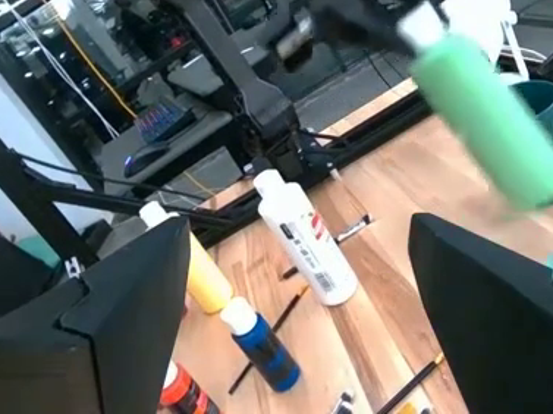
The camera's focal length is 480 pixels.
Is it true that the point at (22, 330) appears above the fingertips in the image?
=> no
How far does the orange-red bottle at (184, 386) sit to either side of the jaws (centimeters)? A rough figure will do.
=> left by 8 cm
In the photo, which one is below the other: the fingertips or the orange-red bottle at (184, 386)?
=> the orange-red bottle at (184, 386)
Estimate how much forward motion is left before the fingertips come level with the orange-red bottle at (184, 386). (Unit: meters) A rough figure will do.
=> 0.23 m
